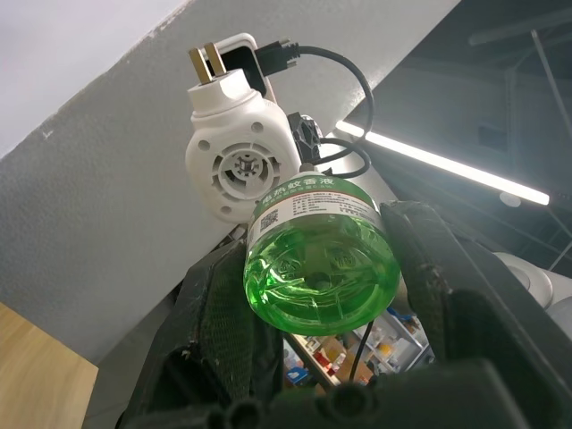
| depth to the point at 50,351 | 18 inches |
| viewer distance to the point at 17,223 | 23 inches |
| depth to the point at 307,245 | 4 inches |
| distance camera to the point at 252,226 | 4 inches |
